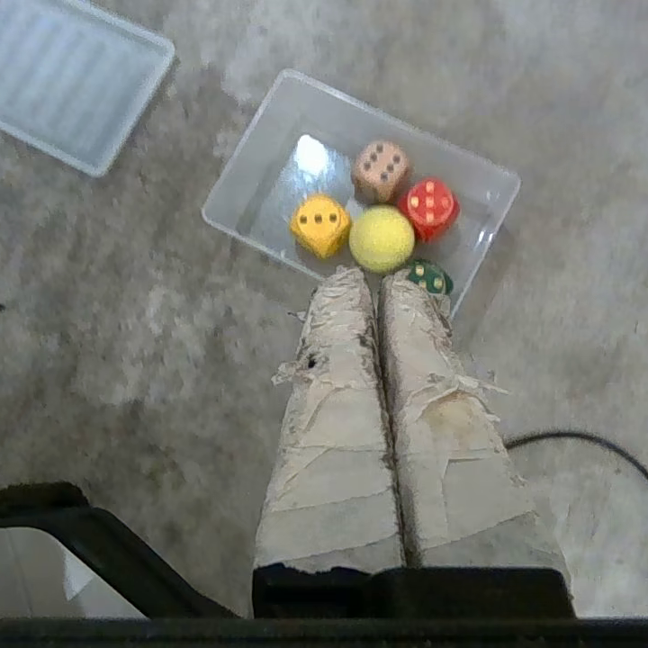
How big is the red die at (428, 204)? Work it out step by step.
Actual span ≈ 5.4 cm
Edge pixels: (415, 185), (445, 230)
Apparent span = sqrt((445 - 415)^2 + (230 - 185)^2) = 54 px
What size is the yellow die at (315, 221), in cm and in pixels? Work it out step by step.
Actual span ≈ 5.6 cm
Edge pixels: (298, 209), (344, 241)
Apparent span = sqrt((344 - 298)^2 + (241 - 209)^2) = 56 px
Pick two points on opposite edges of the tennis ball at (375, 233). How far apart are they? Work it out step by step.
Actual span ≈ 6.1 cm
Edge pixels: (360, 218), (404, 262)
Apparent span = sqrt((404 - 360)^2 + (262 - 218)^2) = 62 px
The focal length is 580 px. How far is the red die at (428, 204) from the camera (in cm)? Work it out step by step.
Distance from the camera = focal length * actual span / apparent span = 580 * 5.4 / 54 = 58.0 cm
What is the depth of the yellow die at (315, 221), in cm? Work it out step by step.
Distance from the camera = focal length * actual span / apparent span = 580 * 5.6 / 56 = 58.0 cm
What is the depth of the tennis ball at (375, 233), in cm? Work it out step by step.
Distance from the camera = focal length * actual span / apparent span = 580 * 6.1 / 62 = 57.1 cm
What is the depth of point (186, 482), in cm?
60.7
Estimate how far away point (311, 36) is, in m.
0.663
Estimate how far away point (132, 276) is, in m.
0.642
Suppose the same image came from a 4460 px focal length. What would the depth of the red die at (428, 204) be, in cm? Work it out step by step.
Distance from the camera = focal length * actual span / apparent span = 4460 * 5.4 / 54 = 446.0 cm
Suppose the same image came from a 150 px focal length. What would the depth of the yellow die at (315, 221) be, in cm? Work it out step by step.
Distance from the camera = focal length * actual span / apparent span = 150 * 5.6 / 56 = 15.0 cm
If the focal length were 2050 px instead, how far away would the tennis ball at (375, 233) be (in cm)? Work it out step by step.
Distance from the camera = focal length * actual span / apparent span = 2050 * 6.1 / 62 = 201.7 cm
